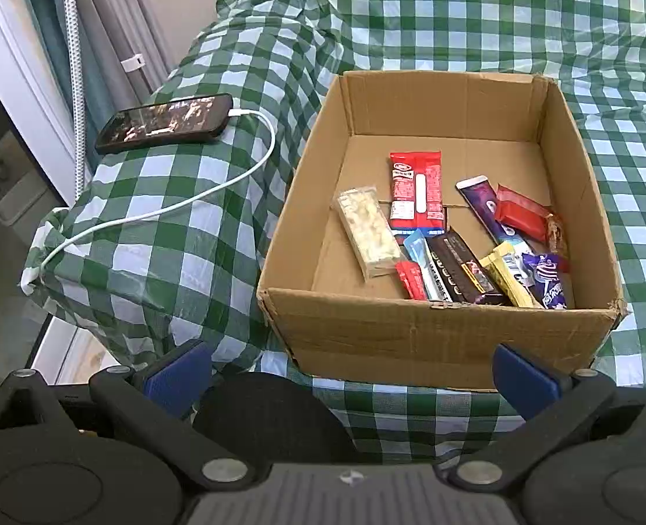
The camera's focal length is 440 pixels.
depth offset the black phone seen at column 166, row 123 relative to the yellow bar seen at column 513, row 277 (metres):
0.062
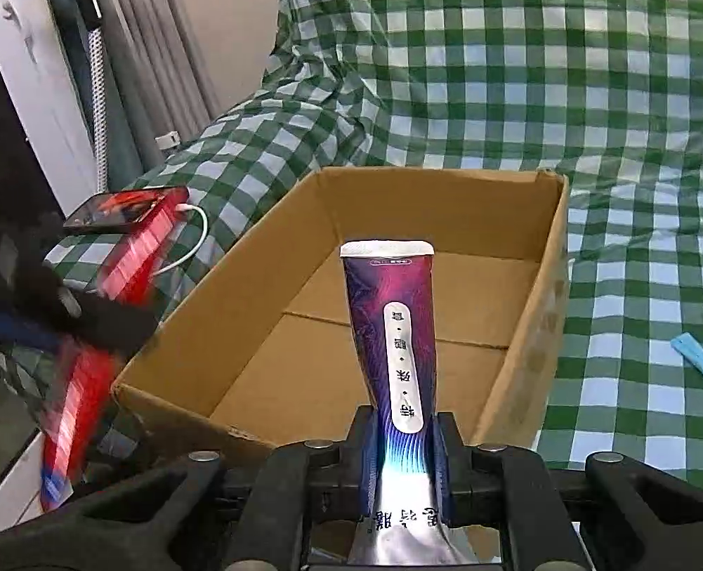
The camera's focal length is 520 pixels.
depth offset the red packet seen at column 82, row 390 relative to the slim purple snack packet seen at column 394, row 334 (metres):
0.058
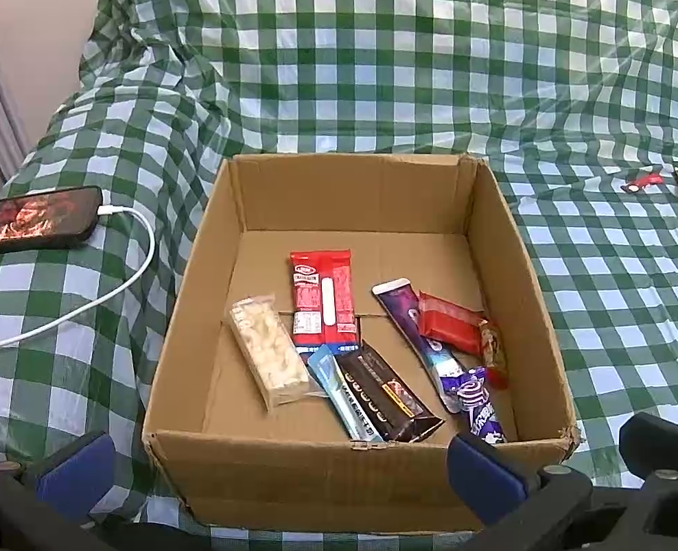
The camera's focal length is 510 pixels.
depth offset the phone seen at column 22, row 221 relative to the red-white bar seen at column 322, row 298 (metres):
-0.104
